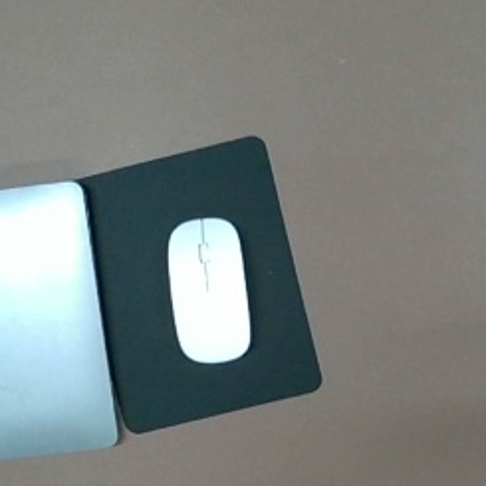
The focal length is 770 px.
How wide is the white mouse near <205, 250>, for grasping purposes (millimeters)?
Around 59 mm across.
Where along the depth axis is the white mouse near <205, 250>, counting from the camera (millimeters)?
Close to 596 mm.
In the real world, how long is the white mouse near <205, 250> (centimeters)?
11.3 cm or so.
